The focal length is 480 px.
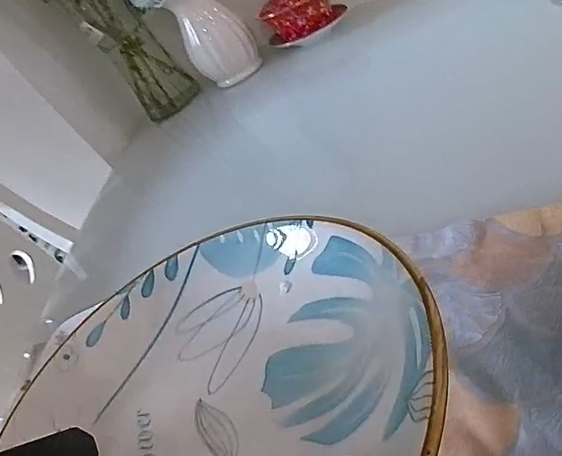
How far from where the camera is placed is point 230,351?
0.186 m

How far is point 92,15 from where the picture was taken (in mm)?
624

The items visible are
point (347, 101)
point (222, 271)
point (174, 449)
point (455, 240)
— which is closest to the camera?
point (174, 449)

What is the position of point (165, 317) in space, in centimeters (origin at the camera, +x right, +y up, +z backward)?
(-5.5, -4.1, -22.2)

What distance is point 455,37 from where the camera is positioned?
498mm

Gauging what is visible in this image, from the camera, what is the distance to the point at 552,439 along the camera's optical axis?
16.1cm

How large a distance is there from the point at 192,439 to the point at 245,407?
0.079ft

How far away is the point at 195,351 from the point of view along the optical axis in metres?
0.198

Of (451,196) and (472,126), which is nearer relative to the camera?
(451,196)

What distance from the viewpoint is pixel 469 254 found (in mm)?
259

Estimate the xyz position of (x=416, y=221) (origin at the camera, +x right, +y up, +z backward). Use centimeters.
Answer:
(8.5, 0.6, -30.0)

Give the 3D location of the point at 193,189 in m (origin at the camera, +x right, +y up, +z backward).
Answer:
(-0.091, 0.043, -0.505)

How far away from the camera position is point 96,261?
51.8 centimetres

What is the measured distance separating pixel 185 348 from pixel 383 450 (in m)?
0.113

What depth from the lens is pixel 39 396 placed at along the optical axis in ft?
0.680

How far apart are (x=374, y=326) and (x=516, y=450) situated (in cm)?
9.2

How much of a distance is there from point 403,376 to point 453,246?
16.3 cm

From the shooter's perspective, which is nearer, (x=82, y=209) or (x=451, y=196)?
(x=451, y=196)

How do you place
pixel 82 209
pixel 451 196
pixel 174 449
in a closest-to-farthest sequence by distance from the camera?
1. pixel 174 449
2. pixel 451 196
3. pixel 82 209

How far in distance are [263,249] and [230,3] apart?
0.594 meters

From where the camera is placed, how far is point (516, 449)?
167 millimetres

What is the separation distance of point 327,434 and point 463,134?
285mm

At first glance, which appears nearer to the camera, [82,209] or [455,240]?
[455,240]
